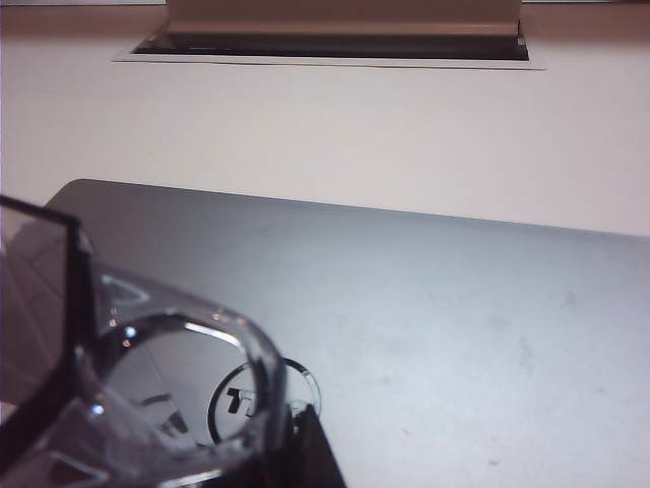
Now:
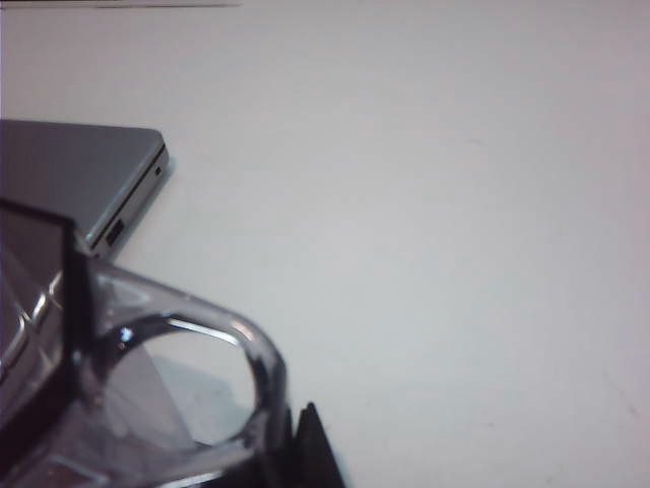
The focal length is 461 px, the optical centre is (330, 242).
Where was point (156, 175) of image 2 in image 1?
out of view
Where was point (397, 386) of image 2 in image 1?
out of view
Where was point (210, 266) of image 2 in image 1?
out of view
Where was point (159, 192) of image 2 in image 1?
out of view
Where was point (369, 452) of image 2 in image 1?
out of view
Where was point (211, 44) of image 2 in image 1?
[553, 114]
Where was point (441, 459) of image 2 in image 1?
out of view
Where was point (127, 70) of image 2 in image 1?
[479, 144]
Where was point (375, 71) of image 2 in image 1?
out of view
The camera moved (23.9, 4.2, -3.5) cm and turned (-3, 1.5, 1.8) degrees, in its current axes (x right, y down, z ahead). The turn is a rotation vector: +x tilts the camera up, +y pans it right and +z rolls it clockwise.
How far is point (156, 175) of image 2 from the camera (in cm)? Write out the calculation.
In image 1: out of view, so can't triangulate
Estimated depth ≈ 23.8 cm
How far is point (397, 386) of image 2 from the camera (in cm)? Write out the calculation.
In image 1: out of view, so can't triangulate
Estimated depth ≈ 16.7 cm
